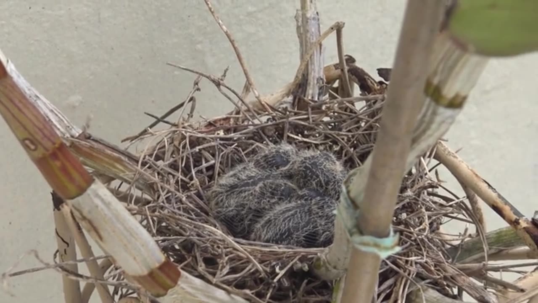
### Quick check: width of the bird chick @ column 247, row 198? No need to be exact.
3 cm.

### Compare the teal tape on stem with the thin brown branch @ column 343, row 65: which one is closer to the camera?
The teal tape on stem.

### Depth of the bird chick @ column 247, row 198 from the viewer? No need to be exact.
47 cm.

